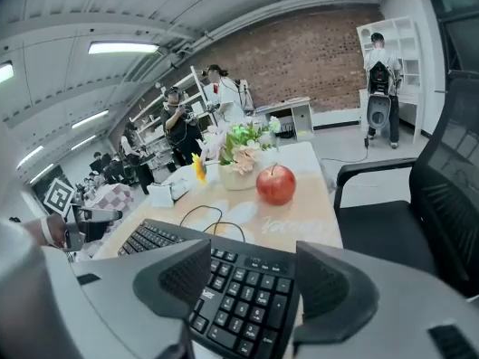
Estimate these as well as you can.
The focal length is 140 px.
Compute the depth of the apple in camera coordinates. 24.6 cm
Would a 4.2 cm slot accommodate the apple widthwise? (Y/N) N
